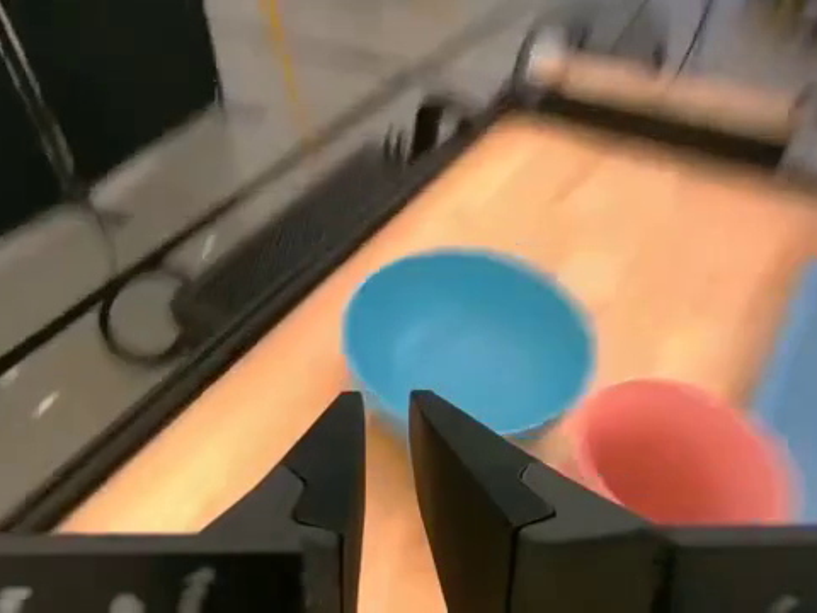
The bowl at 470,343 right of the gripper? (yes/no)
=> Yes.
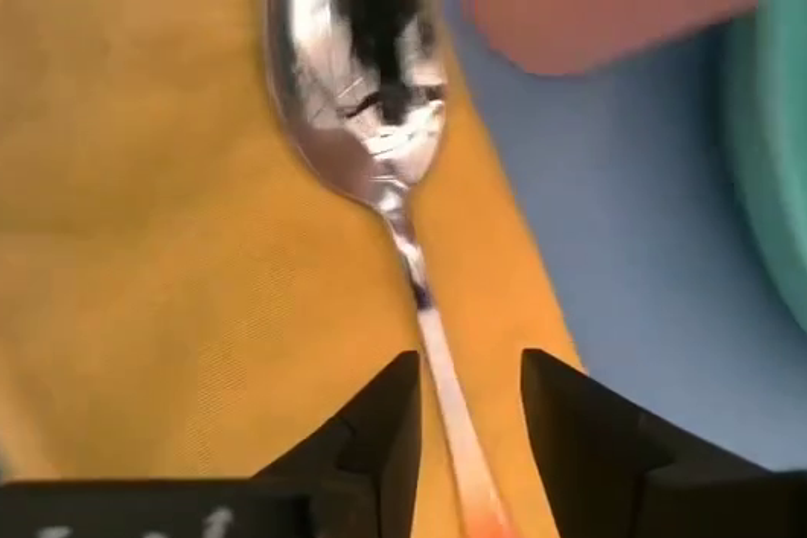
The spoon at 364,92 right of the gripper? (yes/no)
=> No.
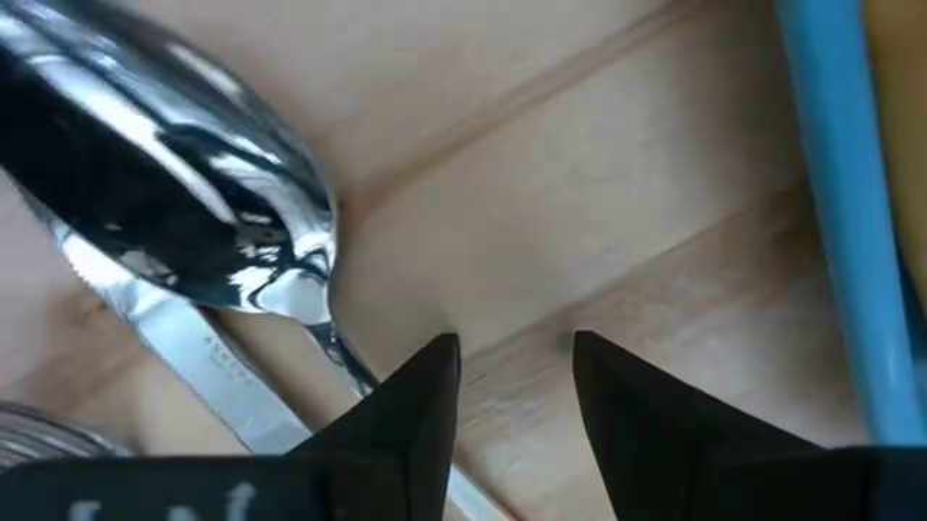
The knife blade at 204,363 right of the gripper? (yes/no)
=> No.
